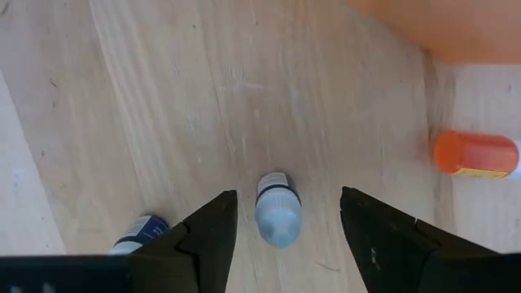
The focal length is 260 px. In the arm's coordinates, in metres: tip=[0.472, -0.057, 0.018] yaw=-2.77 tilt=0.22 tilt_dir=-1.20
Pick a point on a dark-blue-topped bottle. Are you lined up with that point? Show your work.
Dark-blue-topped bottle: pixel (140, 230)
Going straight down, the gripper lands at: (287, 195)
Error right in the image ≈ -0.068 m
Error up in the image ≈ -0.021 m
Image right, in the arm's axes = (cos(yaw), sin(yaw)) = (cos(-2.77), sin(-2.77)) = (-0.932, -0.363)
Image up, in the arm's axes = (-sin(yaw), cos(yaw)) = (0.363, -0.932)
Move = error right × image right + error up × image up = -0.068 × (-0.932, -0.363) + (-0.021) × (0.363, -0.932) = (0.056, 0.044) m
Target = tip + move = (0.472, -0.057) + (0.056, 0.044) = (0.528, -0.013) m
Distance to move = √(0.056² + 0.044²) = 0.071 m
Lined up (within 0.02 m)? 0.071 ≥ 0.02, so no
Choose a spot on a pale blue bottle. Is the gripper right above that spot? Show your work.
Pale blue bottle: pixel (278, 209)
Going straight down, the gripper lands at: (287, 195)
Error right in the image ≈ -0.004 m
Error up in the image ≈ -0.003 m
Image right, in the arm's axes = (cos(yaw), sin(yaw)) = (cos(-2.77), sin(-2.77)) = (-0.932, -0.363)
Image up, in the arm's axes = (-sin(yaw), cos(yaw)) = (0.363, -0.932)
Move = error right × image right + error up × image up = -0.004 × (-0.932, -0.363) + (-0.003) × (0.363, -0.932) = (0.003, 0.004) m
Target = tip + move = (0.472, -0.057) + (0.003, 0.004) = (0.475, -0.053) m
Distance to move = √(0.003² + 0.004²) = 0.005 m
Lined up (within 0.02 m)? 0.005 < 0.02, so yes
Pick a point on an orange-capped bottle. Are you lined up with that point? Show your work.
Orange-capped bottle: pixel (474, 155)
Going straight down, the gripper lands at: (287, 195)
Error right in the image ≈ 0.083 m
Error up in the image ≈ 0.015 m
Image right, in the arm's axes = (cos(yaw), sin(yaw)) = (cos(-2.77), sin(-2.77)) = (-0.932, -0.363)
Image up, in the arm's axes = (-sin(yaw), cos(yaw)) = (0.363, -0.932)
Move = error right × image right + error up × image up = 0.083 × (-0.932, -0.363) + 0.015 × (0.363, -0.932) = (-0.072, -0.044) m
Target = tip + move = (0.472, -0.057) + (-0.072, -0.044) = (0.400, -0.101) m
Distance to move = √((-0.072)² + (-0.044)²) = 0.084 m
Lined up (within 0.02 m)? 0.084 ≥ 0.02, so no
